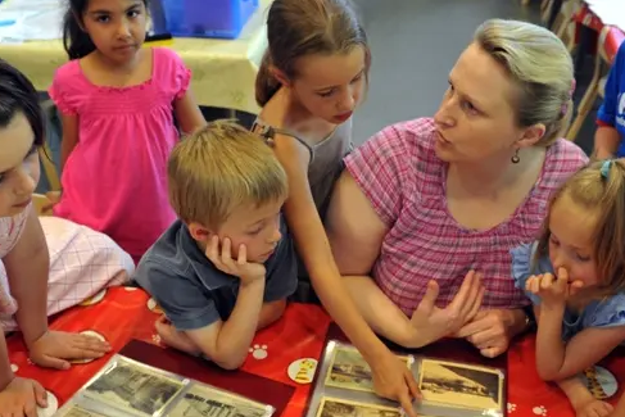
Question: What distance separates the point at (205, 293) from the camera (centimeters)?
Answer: approximately 138.5 cm

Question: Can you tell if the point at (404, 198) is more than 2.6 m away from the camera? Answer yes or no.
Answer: no

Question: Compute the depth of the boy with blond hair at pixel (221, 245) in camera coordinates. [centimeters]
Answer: approximately 131.1 cm

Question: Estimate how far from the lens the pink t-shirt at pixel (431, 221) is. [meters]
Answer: approximately 1.454 m

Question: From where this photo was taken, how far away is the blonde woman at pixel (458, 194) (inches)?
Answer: approximately 57.3 in

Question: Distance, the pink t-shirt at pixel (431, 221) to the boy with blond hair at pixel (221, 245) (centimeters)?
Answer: approximately 38.0 cm

